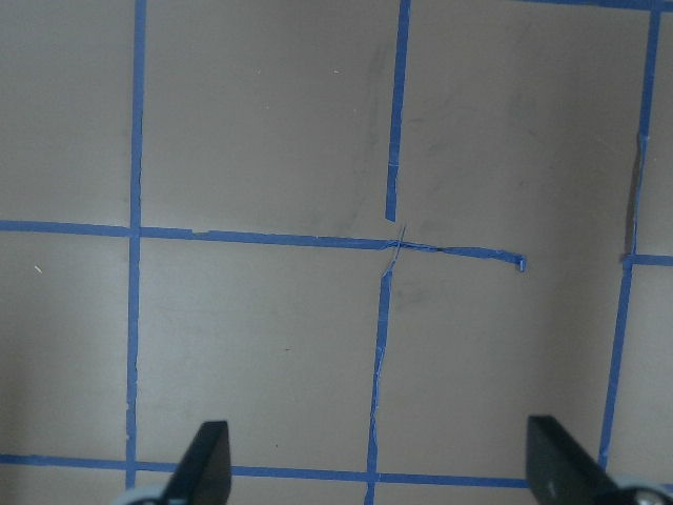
1. What's the z-distance of the surface at [558, 43] from the camera?
45.8 cm.
2. How far is the surface at [325, 342] from the surface at [13, 18]?
42.4 cm.
3. What distance is there between the surface at [558, 43] and the surface at [425, 110]?
14.0 cm.
